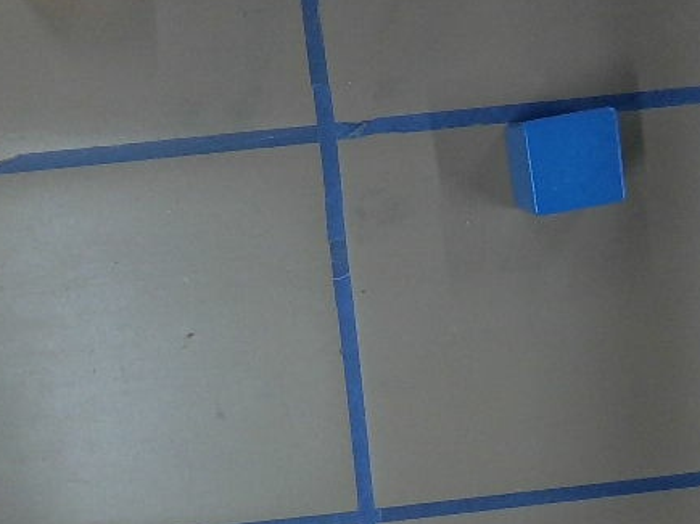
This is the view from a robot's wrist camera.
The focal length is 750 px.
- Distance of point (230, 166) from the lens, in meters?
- Approx. 0.43 meters.
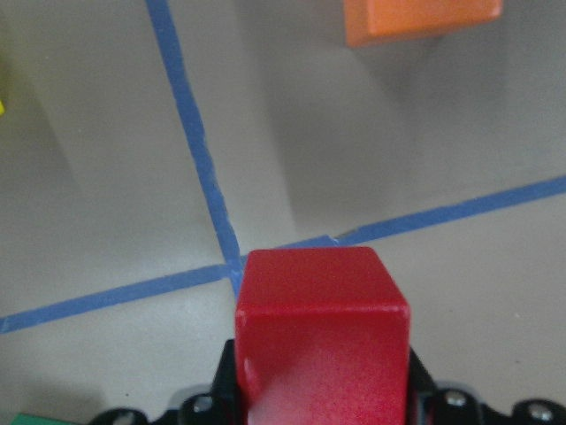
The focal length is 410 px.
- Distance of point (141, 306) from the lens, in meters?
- Approx. 0.23 meters.
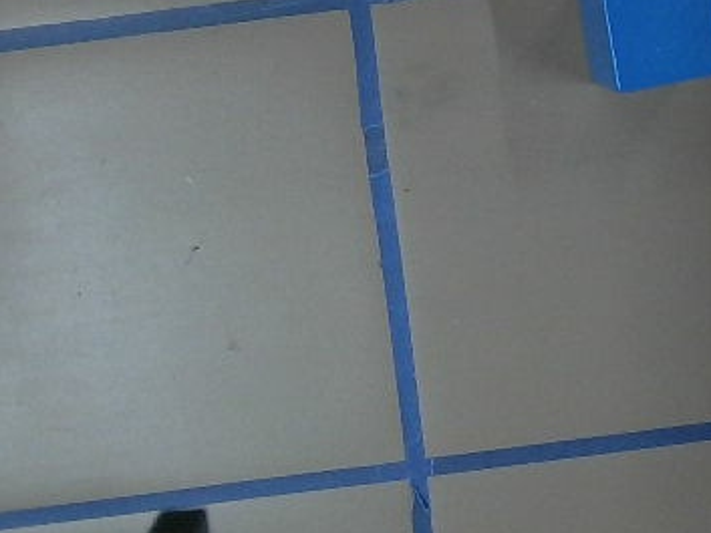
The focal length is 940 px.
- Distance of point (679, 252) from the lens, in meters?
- Approx. 0.45 meters.
